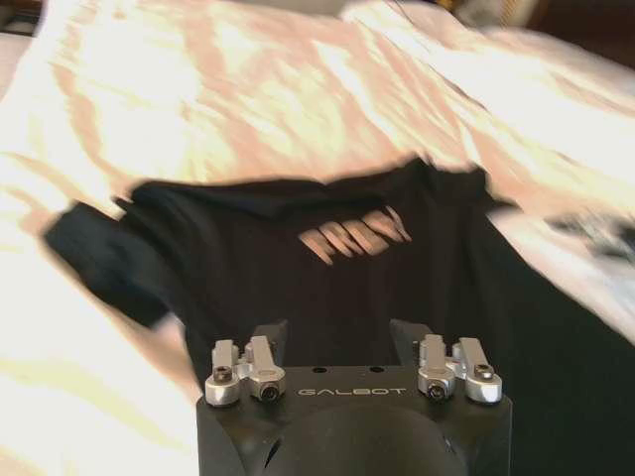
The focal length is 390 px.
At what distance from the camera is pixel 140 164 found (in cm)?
55.1

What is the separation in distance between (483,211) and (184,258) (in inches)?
19.14

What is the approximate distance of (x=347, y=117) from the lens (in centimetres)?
83.1

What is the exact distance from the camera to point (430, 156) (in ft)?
2.60

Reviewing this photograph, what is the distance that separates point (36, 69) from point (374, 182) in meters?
0.66

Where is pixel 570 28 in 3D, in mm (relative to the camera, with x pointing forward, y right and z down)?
(1889, 1226, -1046)

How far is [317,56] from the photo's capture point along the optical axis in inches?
43.75

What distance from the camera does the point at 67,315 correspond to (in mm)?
356

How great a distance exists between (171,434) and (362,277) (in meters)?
0.25

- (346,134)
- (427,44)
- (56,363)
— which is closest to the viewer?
(56,363)

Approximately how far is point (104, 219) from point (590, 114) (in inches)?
38.83

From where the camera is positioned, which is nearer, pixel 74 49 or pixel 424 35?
pixel 74 49

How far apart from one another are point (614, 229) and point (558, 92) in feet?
1.48

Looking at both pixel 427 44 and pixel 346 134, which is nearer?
pixel 346 134

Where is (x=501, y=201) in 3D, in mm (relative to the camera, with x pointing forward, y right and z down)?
(690, 325, -73)

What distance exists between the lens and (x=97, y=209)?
439mm

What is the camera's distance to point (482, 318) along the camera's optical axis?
1.533ft

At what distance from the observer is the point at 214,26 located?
3.626 feet

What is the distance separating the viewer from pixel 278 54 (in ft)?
3.43

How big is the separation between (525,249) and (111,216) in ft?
1.91

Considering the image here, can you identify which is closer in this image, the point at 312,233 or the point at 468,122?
the point at 312,233

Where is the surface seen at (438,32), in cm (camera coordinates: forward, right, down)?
(147.7, 45.6, -80.2)

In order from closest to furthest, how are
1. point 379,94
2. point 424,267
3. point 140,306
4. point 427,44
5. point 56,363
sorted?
1. point 56,363
2. point 140,306
3. point 424,267
4. point 379,94
5. point 427,44
